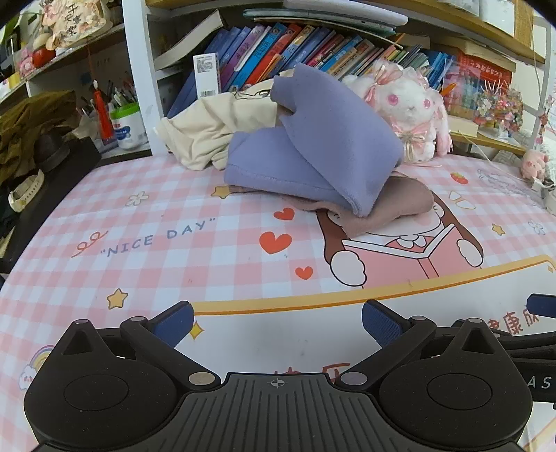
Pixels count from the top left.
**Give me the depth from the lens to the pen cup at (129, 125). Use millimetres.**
Approximately 473 millimetres.

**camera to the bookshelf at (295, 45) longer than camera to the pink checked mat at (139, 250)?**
Yes.

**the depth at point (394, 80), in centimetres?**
Approximately 32.4 centimetres.

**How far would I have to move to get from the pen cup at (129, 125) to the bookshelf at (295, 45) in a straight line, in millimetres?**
Approximately 397 millimetres.

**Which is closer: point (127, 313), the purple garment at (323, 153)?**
Point (127, 313).

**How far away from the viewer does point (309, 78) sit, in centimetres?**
Approximately 26.9 centimetres.

